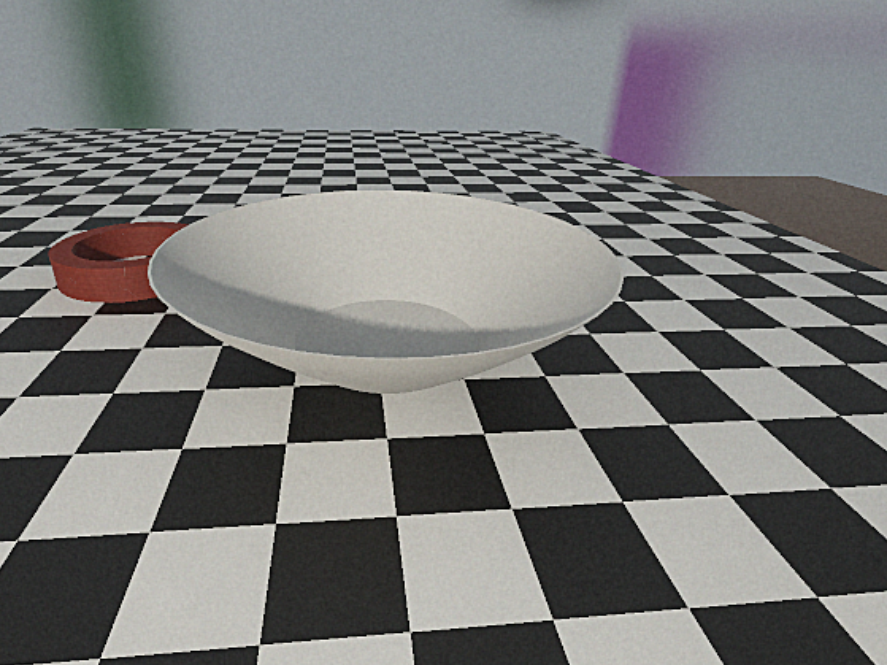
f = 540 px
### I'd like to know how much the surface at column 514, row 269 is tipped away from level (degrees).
41

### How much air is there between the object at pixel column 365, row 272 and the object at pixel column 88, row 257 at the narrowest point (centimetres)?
6.1

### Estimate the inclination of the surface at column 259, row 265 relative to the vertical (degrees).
49

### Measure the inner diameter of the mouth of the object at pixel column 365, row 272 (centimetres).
23.1

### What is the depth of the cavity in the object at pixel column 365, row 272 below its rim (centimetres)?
5.8

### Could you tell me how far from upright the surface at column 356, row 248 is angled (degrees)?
49

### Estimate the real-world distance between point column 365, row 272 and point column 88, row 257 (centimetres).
21.5

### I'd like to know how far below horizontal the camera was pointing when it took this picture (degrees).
28

